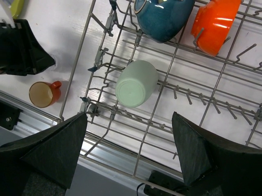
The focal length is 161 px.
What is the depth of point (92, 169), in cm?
44.9
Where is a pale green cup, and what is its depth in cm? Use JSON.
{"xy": [136, 84], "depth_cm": 25.6}
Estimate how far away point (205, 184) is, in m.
0.08
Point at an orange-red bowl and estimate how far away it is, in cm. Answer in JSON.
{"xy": [214, 24], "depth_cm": 26.2}
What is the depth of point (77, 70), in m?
0.43
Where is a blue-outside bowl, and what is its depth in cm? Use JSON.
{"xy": [164, 18], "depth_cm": 26.2}
